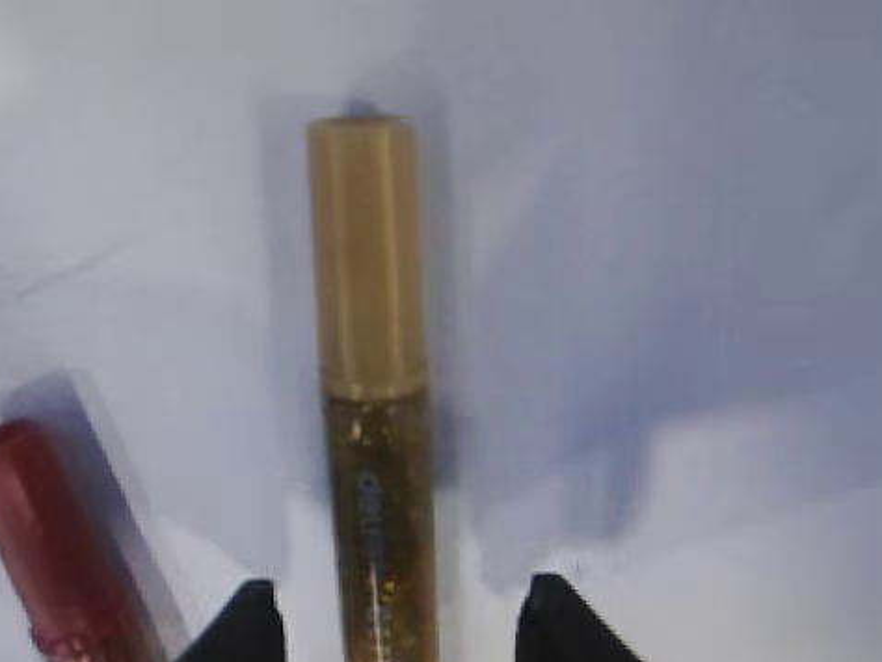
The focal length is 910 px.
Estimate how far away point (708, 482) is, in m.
0.125
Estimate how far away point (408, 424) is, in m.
0.114
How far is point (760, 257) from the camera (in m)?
0.112
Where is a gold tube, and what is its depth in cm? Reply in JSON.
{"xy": [360, 157], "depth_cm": 10.1}
